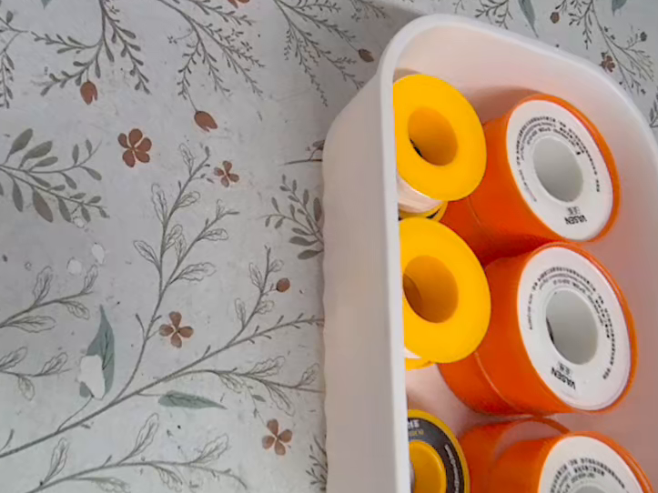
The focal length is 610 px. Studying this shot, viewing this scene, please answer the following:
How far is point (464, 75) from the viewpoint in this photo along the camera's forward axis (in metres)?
0.324

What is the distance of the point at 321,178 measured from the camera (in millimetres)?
317

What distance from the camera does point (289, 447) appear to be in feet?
0.882

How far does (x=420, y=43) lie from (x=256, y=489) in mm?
195

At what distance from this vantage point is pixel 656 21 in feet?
1.662

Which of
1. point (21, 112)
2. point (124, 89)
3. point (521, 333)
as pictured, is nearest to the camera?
point (21, 112)

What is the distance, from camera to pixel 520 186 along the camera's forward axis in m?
0.313

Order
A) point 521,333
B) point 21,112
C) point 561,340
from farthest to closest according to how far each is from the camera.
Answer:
1. point 561,340
2. point 521,333
3. point 21,112

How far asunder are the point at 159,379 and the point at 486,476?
0.488 ft

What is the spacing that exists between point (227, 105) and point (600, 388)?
0.206m

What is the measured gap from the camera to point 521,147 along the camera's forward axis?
0.320 metres

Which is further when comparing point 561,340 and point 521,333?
point 561,340

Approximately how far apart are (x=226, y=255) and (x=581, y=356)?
169 mm

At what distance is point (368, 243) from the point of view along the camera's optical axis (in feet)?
0.838

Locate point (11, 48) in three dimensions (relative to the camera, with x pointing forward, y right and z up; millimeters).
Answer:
(243, -137, 81)

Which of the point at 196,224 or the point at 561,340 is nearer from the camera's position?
the point at 196,224

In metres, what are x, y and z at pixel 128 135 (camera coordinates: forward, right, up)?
(0.264, -0.091, 0.047)

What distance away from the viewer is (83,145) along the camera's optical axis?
250 millimetres

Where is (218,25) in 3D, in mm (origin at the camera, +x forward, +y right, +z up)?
(305, -57, 103)

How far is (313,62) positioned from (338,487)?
0.198m

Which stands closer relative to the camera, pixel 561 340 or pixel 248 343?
pixel 248 343

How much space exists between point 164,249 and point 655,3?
1.381 feet

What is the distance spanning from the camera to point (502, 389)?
0.300 m
